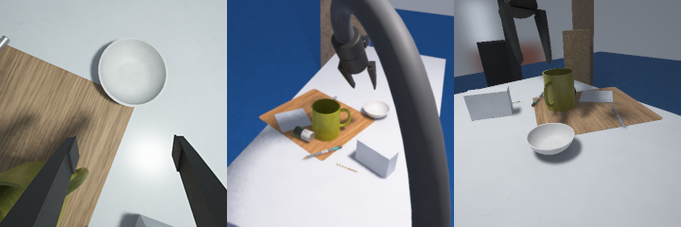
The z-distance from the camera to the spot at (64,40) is 28.3 cm.
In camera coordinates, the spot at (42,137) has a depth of 26.8 cm.
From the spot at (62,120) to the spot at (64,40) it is 11.4 cm.
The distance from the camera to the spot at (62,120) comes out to 27.2 cm.
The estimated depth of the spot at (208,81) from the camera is 29.8 cm.
